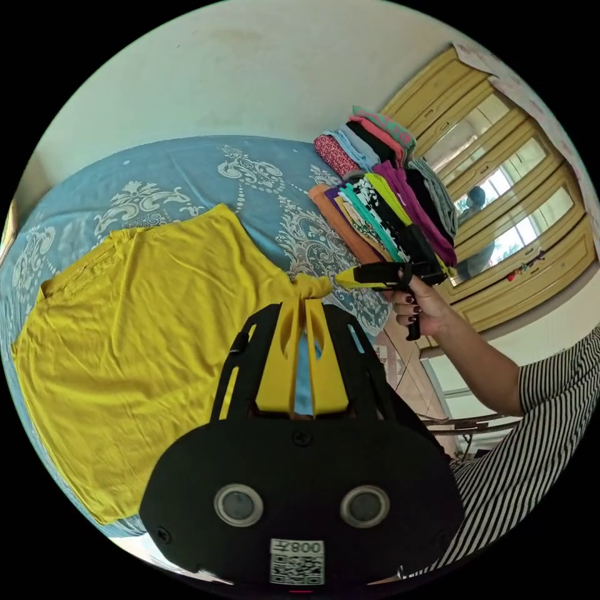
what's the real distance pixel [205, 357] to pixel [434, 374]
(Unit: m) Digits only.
2.41
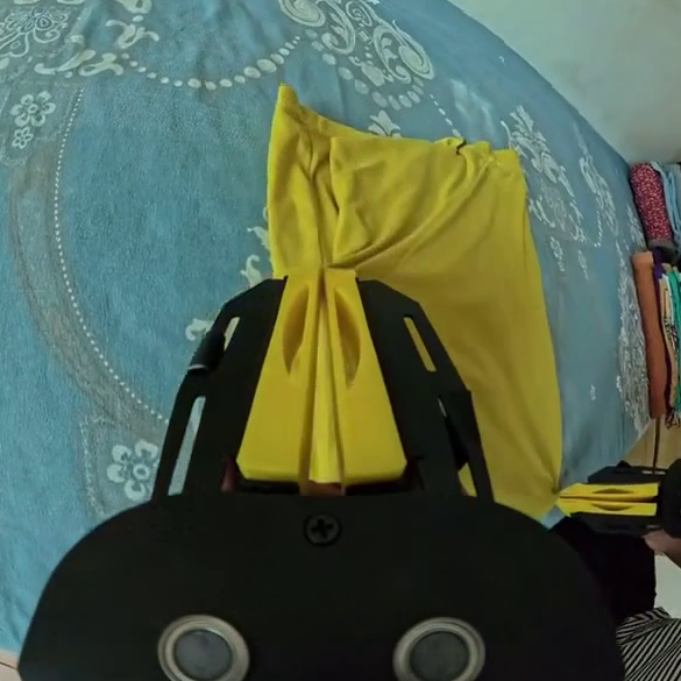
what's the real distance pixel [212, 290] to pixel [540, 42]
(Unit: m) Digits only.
1.21
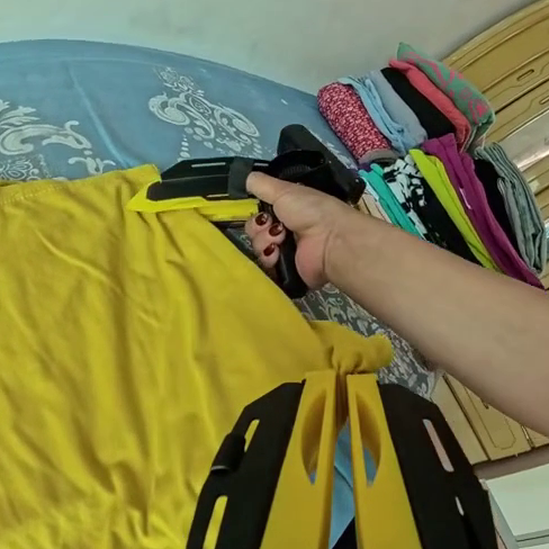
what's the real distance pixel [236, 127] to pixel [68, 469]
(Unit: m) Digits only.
0.76
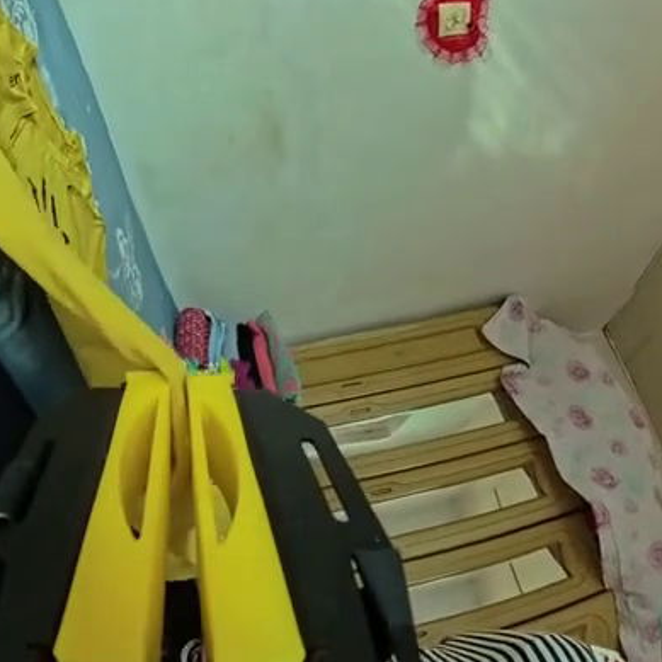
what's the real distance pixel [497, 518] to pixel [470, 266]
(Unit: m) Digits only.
1.37
